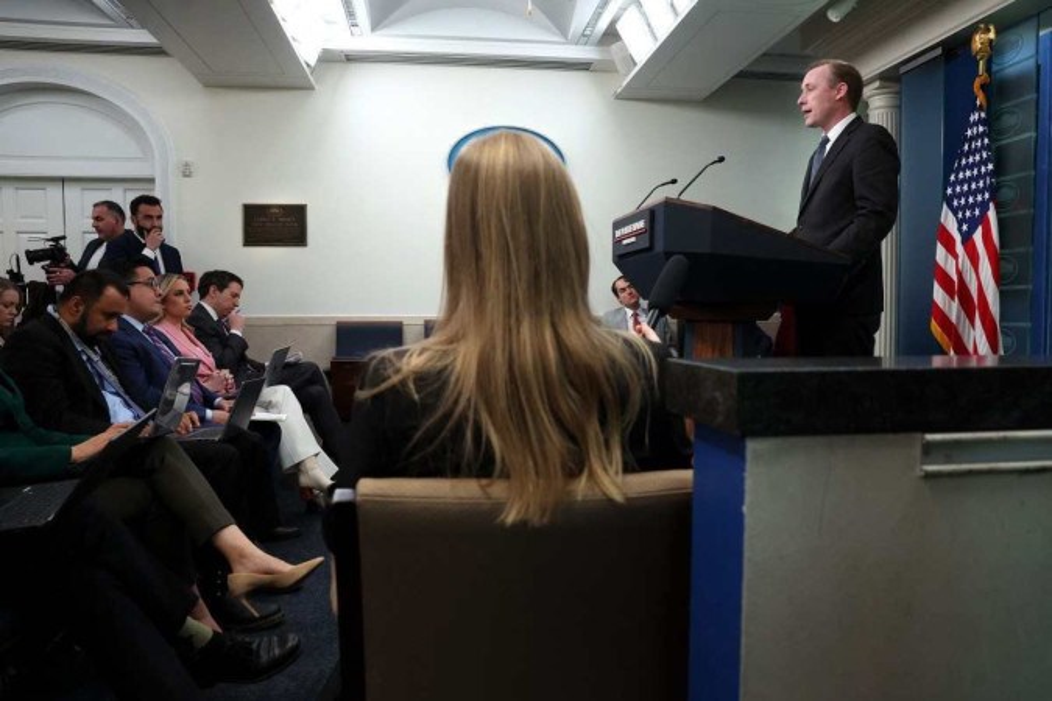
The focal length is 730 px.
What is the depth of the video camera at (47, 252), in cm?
375.8
